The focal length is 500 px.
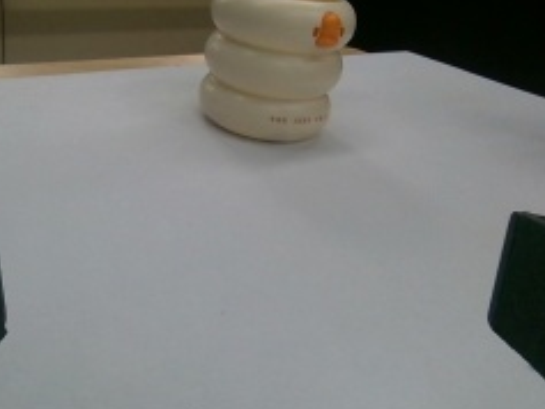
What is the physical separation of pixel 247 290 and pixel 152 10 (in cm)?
161.5

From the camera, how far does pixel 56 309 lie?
7.45 inches

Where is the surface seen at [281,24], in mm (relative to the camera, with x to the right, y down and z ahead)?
(4, -117, 332)

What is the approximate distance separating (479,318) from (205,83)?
0.245m

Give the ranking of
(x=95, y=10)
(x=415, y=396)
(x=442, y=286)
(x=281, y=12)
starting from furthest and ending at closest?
(x=95, y=10) → (x=281, y=12) → (x=442, y=286) → (x=415, y=396)

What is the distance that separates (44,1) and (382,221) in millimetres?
1472

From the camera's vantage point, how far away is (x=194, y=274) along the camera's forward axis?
228 millimetres

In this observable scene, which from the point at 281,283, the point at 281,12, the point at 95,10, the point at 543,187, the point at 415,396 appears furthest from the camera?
the point at 95,10

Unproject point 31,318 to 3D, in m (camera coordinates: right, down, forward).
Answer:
(-0.094, 0.045, 0.182)

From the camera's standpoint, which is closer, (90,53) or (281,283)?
(281,283)

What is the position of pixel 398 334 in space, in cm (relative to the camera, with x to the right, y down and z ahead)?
(5.3, 5.6, 22.5)

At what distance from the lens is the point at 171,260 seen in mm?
233

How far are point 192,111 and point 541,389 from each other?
29.7cm

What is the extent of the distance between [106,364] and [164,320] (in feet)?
0.105

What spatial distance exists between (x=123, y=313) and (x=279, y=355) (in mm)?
65

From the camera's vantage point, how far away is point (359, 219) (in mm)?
309

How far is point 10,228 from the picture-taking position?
0.226 m

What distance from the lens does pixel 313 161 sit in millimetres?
366

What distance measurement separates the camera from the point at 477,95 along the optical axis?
60.7 cm

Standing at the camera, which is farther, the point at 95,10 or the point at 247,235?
the point at 95,10

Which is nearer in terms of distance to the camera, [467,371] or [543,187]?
[467,371]

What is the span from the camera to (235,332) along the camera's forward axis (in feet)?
0.665

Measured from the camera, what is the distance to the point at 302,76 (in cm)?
35.0
